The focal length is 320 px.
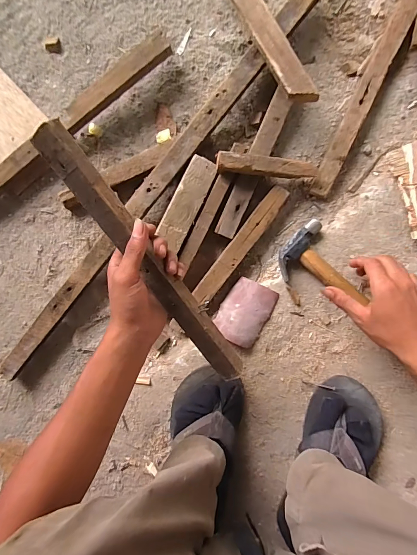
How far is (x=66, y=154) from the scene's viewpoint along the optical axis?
0.302 m

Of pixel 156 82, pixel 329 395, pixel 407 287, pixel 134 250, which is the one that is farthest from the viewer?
pixel 156 82

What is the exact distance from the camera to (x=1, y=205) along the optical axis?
534mm

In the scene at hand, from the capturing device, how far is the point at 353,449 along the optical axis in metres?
0.445

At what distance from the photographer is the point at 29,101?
0.526 metres

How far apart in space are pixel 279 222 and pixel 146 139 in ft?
0.850

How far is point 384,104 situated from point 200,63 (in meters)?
0.283

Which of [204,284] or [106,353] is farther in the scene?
[204,284]

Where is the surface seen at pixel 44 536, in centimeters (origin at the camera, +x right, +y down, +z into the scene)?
(-9.6, 15.1, 17.2)

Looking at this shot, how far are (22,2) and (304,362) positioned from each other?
2.461 ft

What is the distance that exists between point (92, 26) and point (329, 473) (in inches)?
28.66

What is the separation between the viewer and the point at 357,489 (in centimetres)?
31.2

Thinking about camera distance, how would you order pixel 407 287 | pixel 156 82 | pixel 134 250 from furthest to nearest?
pixel 156 82, pixel 407 287, pixel 134 250

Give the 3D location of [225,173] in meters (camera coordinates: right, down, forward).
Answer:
(0.025, -0.157, 0.495)

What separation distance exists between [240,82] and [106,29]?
0.817 ft

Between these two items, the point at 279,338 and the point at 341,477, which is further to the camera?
the point at 279,338

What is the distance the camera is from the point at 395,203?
18.78 inches

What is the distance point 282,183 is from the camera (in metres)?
0.508

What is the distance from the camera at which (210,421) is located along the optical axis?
46.3cm

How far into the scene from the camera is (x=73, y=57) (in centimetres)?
53.7

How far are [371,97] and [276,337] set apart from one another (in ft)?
1.210

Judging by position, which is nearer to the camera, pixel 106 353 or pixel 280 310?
pixel 106 353

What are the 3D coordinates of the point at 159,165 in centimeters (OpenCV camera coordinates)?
(-7.5, -16.7, 48.5)
